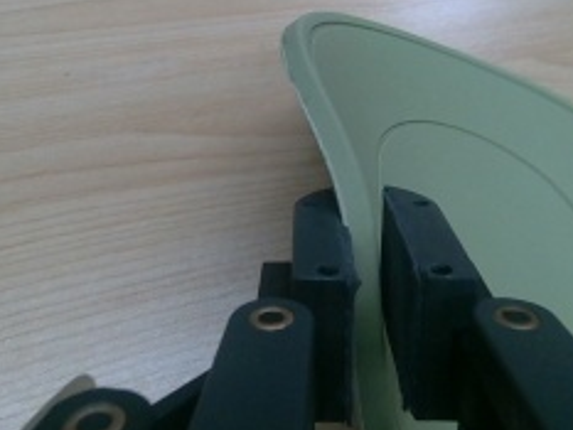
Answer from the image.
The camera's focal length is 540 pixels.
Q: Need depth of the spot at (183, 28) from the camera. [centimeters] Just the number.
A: 20.3
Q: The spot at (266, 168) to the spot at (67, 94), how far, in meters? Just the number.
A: 0.074
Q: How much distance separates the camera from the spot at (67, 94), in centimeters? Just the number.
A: 18.5
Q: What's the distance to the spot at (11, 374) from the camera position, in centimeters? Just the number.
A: 14.1
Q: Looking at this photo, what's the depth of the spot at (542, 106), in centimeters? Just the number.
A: 17.7
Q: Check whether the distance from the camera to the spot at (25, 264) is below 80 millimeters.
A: No
